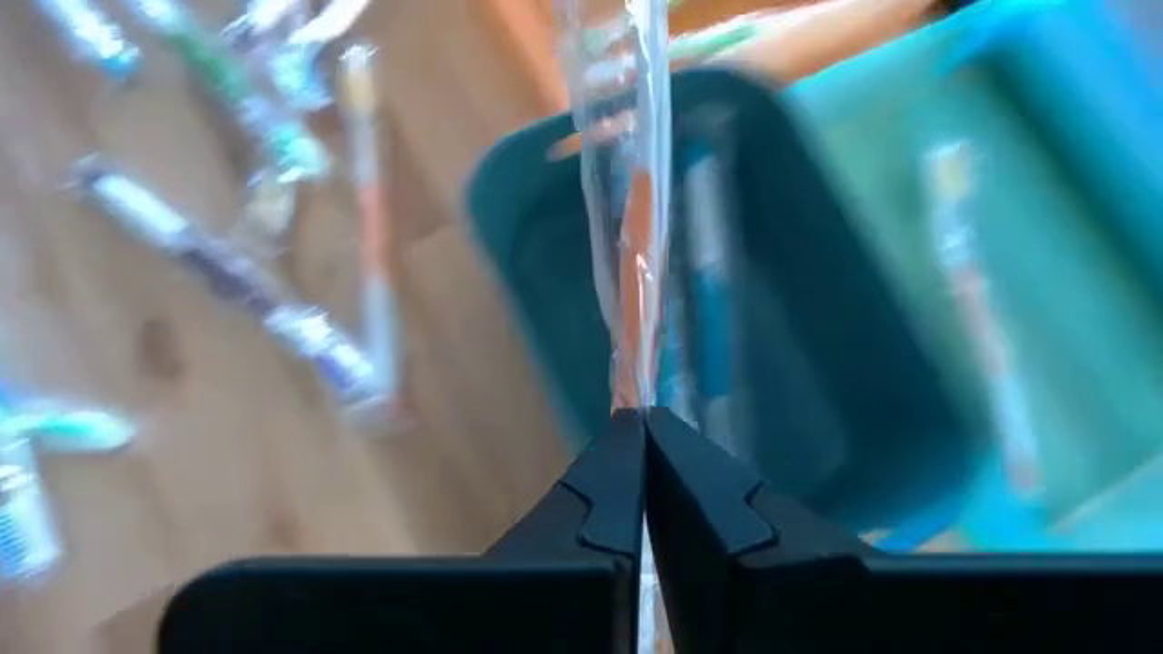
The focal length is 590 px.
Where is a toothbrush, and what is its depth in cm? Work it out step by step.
Position in the image: (357, 82)
Opposite edges: (355, 46), (388, 397)
Apparent span = sqrt((388 - 355)**2 + (397 - 46)**2) = 353 px
True span ~ 18.0 cm
Depth = focal length * true span / apparent span = 590 * 18.0 / 353 = 30.1 cm
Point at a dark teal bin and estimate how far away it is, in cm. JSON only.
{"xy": [869, 447], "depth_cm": 27.1}
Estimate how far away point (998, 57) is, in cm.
33.3
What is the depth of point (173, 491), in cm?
26.1
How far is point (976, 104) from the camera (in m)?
0.339
